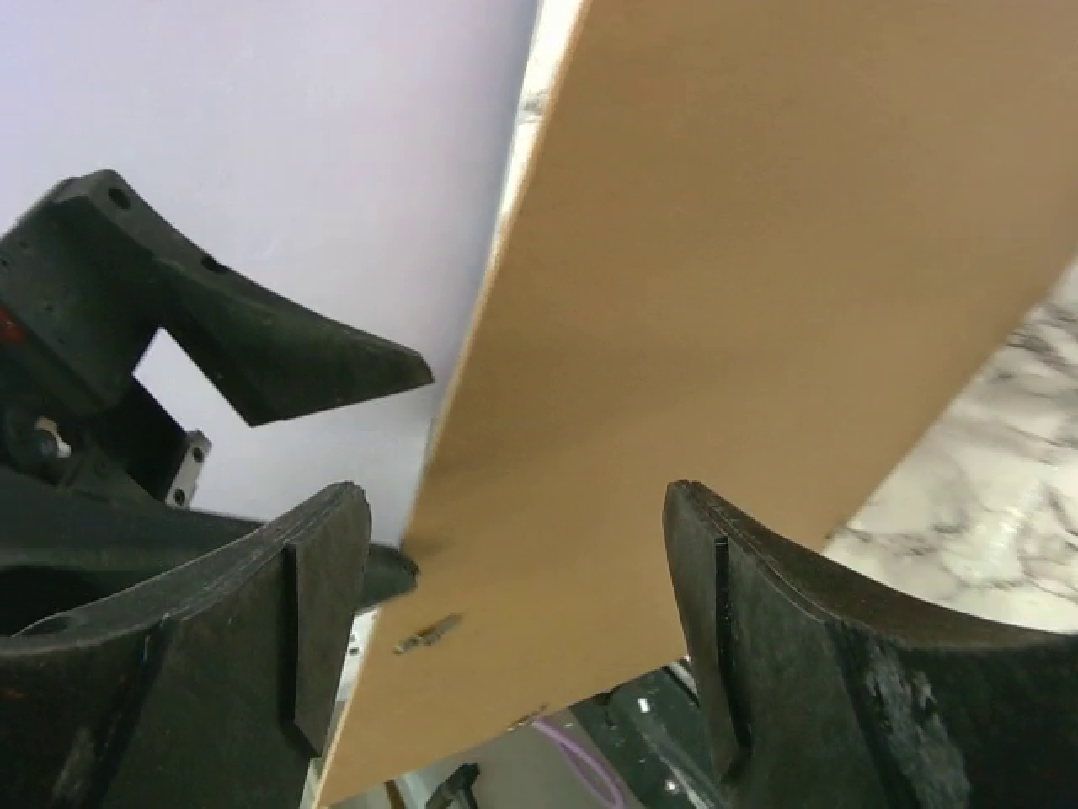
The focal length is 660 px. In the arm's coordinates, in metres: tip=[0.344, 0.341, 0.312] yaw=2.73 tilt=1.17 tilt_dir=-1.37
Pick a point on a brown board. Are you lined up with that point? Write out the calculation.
Brown board: pixel (795, 211)
Going straight down, the gripper lands at: (1014, 435)
Error right in the image ~ 0.030 m (as if seen from straight overhead; perspective puts the point's pixel left of the landing spot)
Error up in the image ~ 0.067 m
Image right, in the arm's axes = (cos(yaw), sin(yaw)) = (cos(2.73), sin(2.73)) = (-0.916, 0.400)
Image up, in the arm's axes = (-sin(yaw), cos(yaw)) = (-0.400, -0.916)
Move = error right * image right + error up * image up = 0.030 * (-0.916, 0.400) + 0.067 * (-0.400, -0.916) = (-0.054, -0.049) m
New position = tip + move = (0.344, 0.341) + (-0.054, -0.049) = (0.290, 0.292) m
Length of the move = sqrt((-0.054)**2 + (-0.049)**2) = 0.073 m
Lined up (within 0.02 m)? 0.073 >= 0.02, so no
